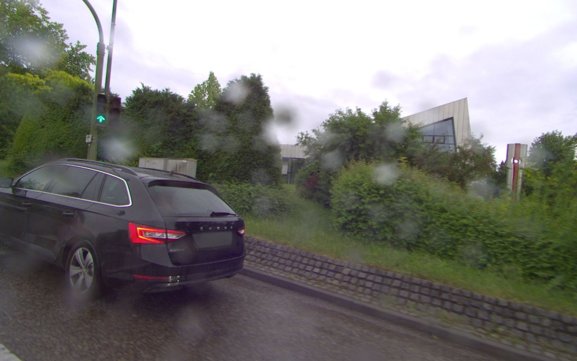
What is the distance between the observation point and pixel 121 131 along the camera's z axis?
11812mm

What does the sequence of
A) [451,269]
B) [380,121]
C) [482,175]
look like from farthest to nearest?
[380,121]
[482,175]
[451,269]

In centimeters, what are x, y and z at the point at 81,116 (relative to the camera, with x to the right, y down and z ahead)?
(-780, -232, 1296)

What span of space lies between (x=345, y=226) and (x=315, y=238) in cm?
108

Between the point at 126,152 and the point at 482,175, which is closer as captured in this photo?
the point at 482,175

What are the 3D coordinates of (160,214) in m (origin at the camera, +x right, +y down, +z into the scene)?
(-1.28, 0.33, 3.42)

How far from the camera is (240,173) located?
974 cm

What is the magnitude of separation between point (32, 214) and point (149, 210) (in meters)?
1.93

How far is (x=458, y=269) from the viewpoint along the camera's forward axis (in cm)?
560

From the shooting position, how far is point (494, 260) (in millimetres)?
5779

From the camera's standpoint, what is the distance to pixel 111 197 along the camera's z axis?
147 inches

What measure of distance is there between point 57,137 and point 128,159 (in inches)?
138

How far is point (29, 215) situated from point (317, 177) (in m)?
11.5

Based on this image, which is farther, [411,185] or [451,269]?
[411,185]

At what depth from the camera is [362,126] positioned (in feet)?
36.6

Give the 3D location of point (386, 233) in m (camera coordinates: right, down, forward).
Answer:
(2.02, 1.05, 6.90)

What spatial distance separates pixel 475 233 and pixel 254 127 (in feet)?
20.8

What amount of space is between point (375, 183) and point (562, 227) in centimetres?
338

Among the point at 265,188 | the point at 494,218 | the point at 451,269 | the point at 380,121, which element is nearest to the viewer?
the point at 451,269

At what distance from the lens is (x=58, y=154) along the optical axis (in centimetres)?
1257

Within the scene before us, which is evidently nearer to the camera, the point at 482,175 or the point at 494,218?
the point at 494,218

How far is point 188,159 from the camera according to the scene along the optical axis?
964 centimetres

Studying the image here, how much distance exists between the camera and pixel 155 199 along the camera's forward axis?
11.3 ft
